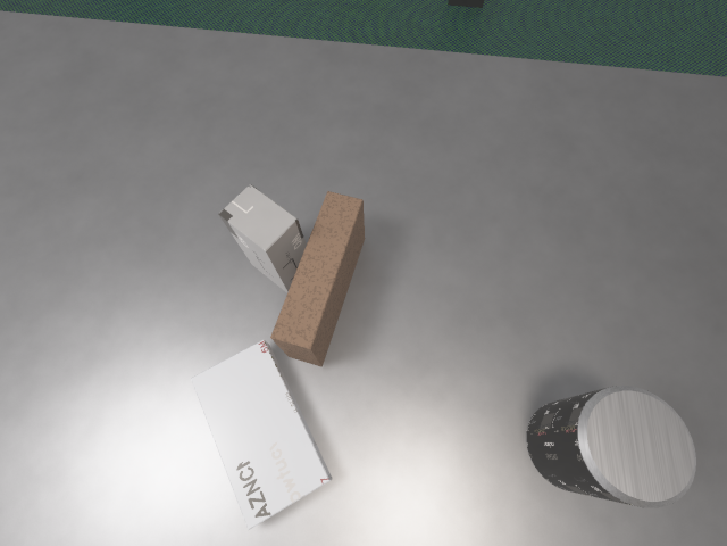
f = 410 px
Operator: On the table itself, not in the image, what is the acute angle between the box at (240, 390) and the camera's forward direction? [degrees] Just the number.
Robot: 26
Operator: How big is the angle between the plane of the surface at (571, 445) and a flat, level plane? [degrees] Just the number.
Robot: 90
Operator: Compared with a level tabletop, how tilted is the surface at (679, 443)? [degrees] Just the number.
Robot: 0
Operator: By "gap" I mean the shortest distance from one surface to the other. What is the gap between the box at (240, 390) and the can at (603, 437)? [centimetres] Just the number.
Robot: 17.2
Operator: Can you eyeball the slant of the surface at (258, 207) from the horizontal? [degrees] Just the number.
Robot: 0
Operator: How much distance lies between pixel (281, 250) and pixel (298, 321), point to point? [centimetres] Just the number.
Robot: 6.3
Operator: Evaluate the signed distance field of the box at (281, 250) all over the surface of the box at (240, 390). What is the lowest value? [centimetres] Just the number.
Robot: 5.4
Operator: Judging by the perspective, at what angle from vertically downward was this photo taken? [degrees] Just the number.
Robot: 23
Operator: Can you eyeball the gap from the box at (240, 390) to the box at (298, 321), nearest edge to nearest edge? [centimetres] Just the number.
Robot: 1.1
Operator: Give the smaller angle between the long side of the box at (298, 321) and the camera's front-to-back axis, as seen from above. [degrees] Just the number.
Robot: 20
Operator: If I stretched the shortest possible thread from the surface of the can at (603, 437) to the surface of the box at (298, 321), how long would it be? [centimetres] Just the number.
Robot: 19.4
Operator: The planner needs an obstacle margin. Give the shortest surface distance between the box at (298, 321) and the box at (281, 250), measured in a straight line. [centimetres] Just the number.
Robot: 0.7
